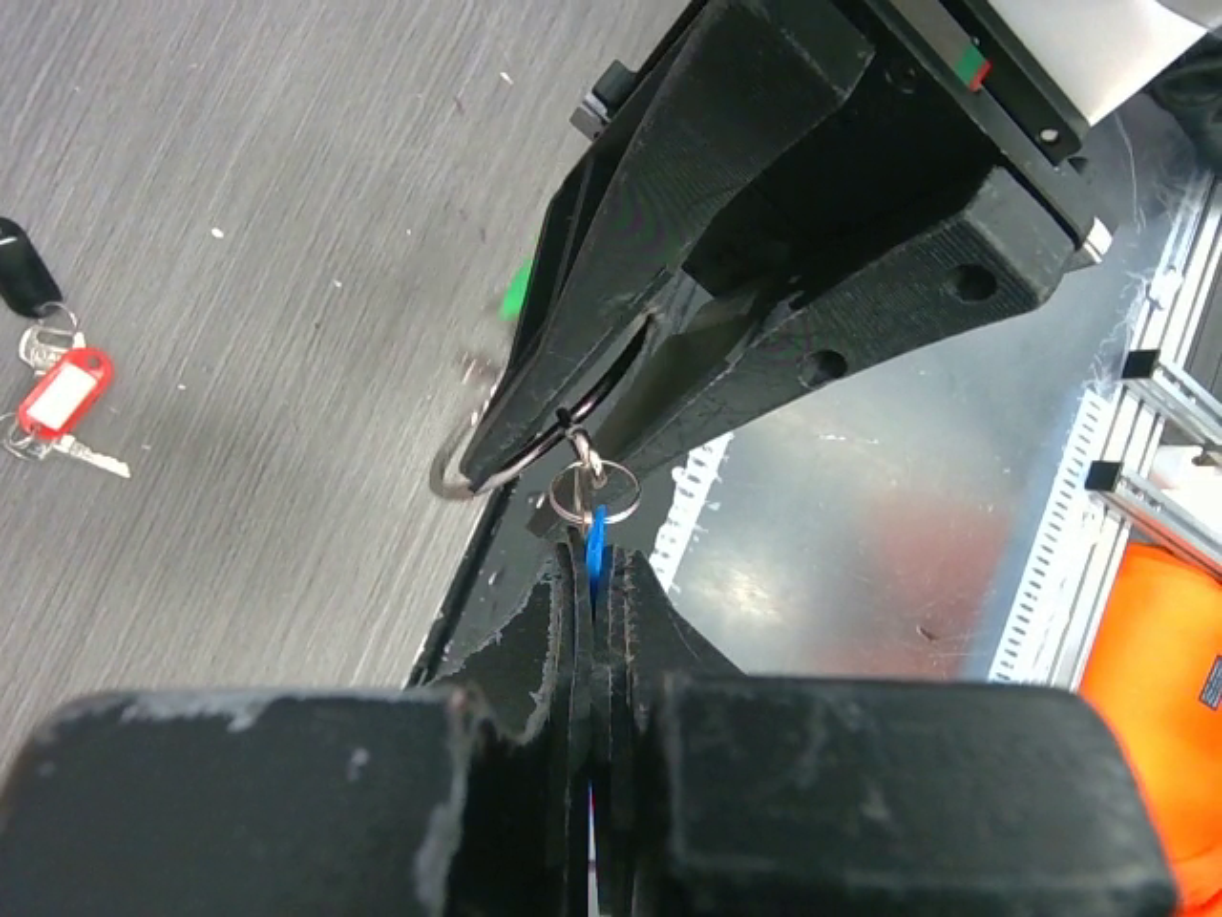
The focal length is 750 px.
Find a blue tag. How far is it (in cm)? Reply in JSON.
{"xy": [596, 577], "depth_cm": 11.7}
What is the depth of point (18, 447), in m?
0.347
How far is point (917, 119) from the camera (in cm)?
11.5
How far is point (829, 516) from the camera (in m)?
0.560
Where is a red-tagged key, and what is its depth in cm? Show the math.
Position in the image: (65, 392)
Endpoints: (31, 433), (101, 352)
Apparent size = √((101 - 31)² + (433 - 352)²) = 107 px
Physical size ≈ 4.8 cm
Distance = focal length · physical size / apparent size = 750 · 4.8 / 107 = 33.6 cm
